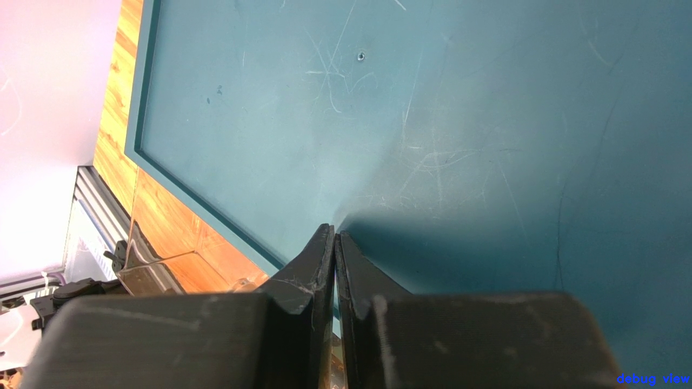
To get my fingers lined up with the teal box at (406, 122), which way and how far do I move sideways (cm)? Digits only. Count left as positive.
-2.5
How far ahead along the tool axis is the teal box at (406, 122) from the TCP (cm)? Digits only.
2.3
